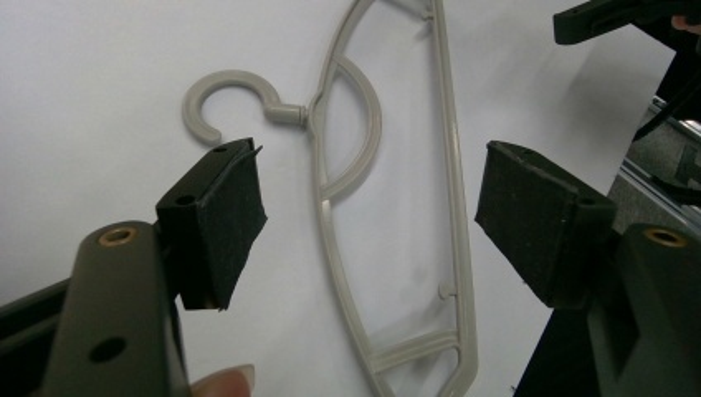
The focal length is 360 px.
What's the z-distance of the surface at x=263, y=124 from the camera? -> Close to 24.9 centimeters.
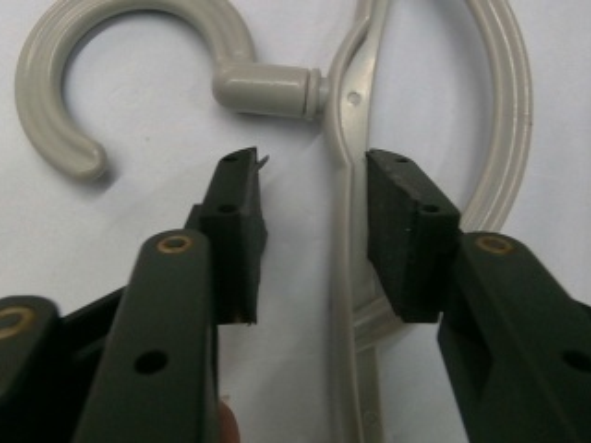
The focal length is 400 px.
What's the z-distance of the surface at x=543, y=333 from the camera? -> Close to 5.4 centimeters.
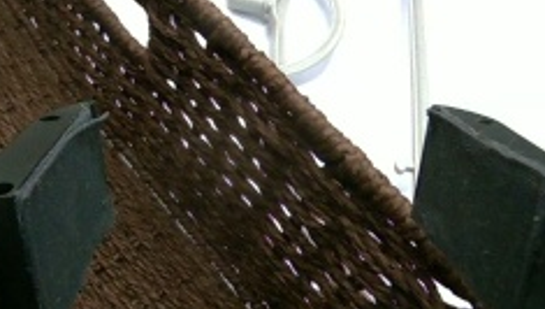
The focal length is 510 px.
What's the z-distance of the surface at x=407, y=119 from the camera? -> Close to 33.1 centimeters.
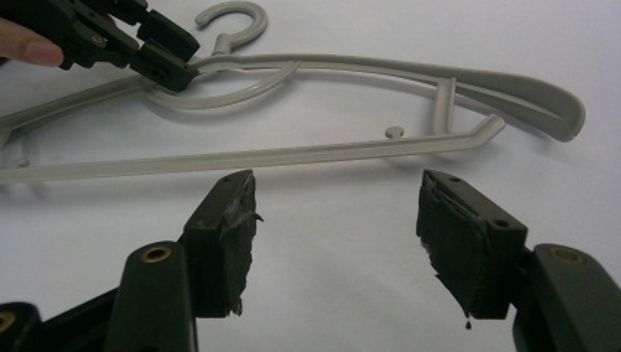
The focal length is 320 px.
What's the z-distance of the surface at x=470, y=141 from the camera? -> Close to 17.3 centimeters.
